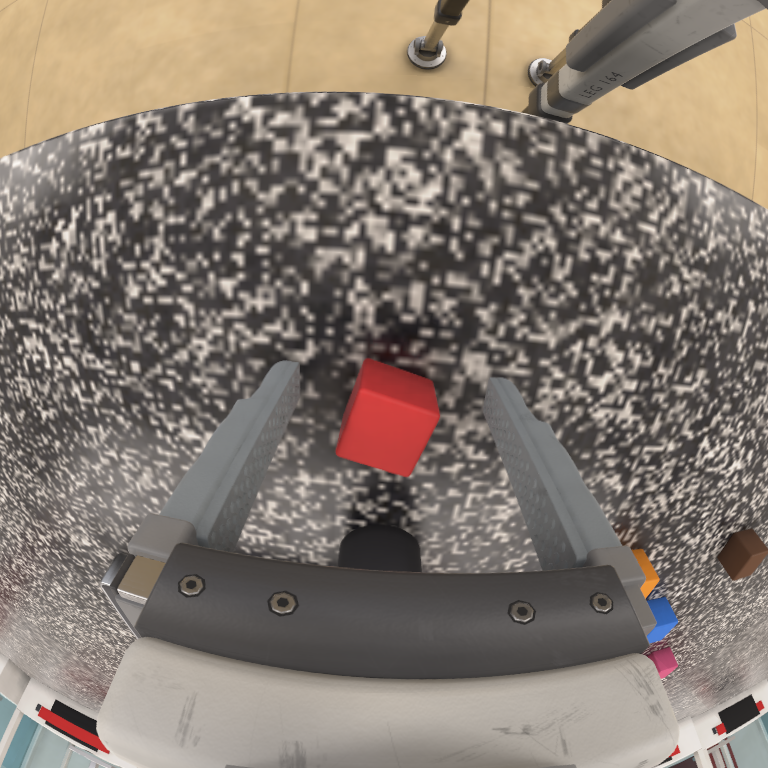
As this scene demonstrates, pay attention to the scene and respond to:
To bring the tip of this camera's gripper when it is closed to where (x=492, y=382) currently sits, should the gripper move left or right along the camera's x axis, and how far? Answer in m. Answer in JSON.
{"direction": "right", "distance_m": 0.041}

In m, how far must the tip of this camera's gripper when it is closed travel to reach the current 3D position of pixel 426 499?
0.08

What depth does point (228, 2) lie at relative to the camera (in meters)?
0.65

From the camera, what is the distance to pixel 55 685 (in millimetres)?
624

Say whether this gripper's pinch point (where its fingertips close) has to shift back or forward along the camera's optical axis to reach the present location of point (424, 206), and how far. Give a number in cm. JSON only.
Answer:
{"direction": "back", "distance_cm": 2.3}

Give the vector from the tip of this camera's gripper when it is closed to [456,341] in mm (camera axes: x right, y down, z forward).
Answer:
(27, -20, 1)

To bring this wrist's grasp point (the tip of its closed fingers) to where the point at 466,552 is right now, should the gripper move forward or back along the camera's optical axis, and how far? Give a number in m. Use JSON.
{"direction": "forward", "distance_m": 0.059}

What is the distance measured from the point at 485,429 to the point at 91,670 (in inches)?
31.43

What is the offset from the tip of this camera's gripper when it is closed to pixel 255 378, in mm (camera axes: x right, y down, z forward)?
(-65, -4, 10)

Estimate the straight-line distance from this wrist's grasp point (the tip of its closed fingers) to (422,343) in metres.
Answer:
0.02

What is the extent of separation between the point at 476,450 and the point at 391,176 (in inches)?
5.28

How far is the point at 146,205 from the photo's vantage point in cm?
14.3

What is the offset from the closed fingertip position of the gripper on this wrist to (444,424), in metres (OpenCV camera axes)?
(0.025, 0.018, 0.019)

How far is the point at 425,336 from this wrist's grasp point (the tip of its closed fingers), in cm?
2.6

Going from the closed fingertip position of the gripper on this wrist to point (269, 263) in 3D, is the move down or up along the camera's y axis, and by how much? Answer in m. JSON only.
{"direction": "up", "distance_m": 0.052}

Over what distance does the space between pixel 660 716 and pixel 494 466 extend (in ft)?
0.55

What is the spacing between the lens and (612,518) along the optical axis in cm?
21.7

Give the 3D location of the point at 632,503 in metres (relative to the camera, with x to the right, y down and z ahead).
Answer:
(0.161, 0.077, 0.211)

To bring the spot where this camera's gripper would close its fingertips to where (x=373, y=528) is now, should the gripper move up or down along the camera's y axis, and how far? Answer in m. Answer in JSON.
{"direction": "down", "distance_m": 0.081}

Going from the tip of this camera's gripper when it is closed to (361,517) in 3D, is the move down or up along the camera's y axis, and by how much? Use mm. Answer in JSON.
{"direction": "down", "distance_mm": 74}
